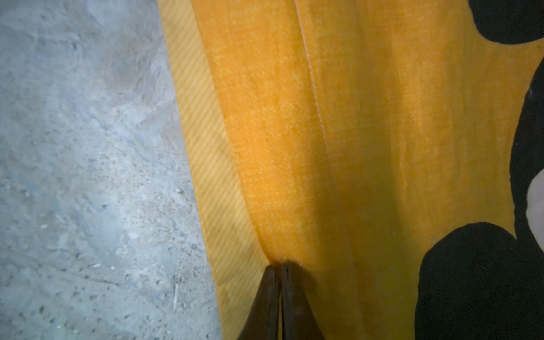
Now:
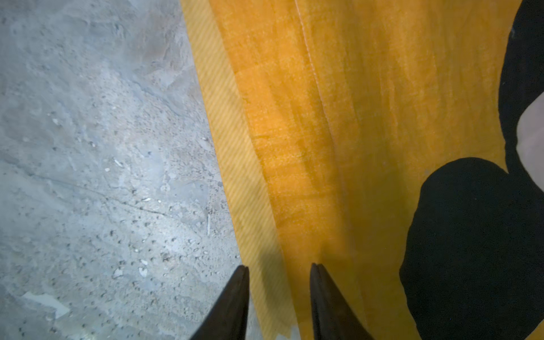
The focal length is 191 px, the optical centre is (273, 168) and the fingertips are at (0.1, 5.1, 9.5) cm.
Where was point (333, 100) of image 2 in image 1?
[343, 161]
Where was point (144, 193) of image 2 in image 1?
[92, 257]
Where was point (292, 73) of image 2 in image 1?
[295, 123]
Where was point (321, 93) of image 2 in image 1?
[328, 151]
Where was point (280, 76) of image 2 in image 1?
[280, 125]
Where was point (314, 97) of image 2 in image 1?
[320, 156]
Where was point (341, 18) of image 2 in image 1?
[356, 65]
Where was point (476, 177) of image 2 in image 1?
[485, 244]
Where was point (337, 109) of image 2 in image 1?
[347, 172]
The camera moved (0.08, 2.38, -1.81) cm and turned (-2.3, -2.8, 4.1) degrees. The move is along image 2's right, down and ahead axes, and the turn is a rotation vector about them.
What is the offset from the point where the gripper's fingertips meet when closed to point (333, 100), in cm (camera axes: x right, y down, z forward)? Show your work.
Match in image 1: (343, 161)
Lens distortion: small, but non-square pixels can throw off triangulation
Depth ≈ 10.4 cm
Right of the camera ≈ 3.3 cm
Down from the camera ≈ -3.5 cm
Offset = (right, down, depth) - fingertips = (3.3, -3.5, 10.4) - (0.1, 5.1, 9.5) = (3.2, -8.6, 0.9) cm
Between the fingers? no
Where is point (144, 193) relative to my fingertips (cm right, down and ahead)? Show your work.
Match in image 1: (92, 257)
Lens distortion: small
Without the rotation = (92, 257) rotated by (2.3, 2.8, -4.1) degrees = (118, 256)
Parallax in y = 256 - 193 = 63 px
Pixels from centre = 256 - 168 = 88 px
Depth = (focal length · move down - pixels from centre · move ahead) / parallax = (191 · 2.38 - 88 · (-1.81)) / 63 = (454.58 - (-159.28)) / 63 = 613.86 / 63 = 9.7 cm
Right of the camera = (x - centre x) · depth / focal length = (144 - 273) · 9.7 / 191 = -6.6 cm
Down from the camera = (y - centre y) · depth / focal length = (193 - 168) · 9.7 / 191 = 1.3 cm
Offset = (right, down, depth) - fingertips = (-6.6, 1.3, 9.7) - (0.1, 5.1, 9.5) = (-6.7, -3.8, 0.2) cm
Between the fingers? no
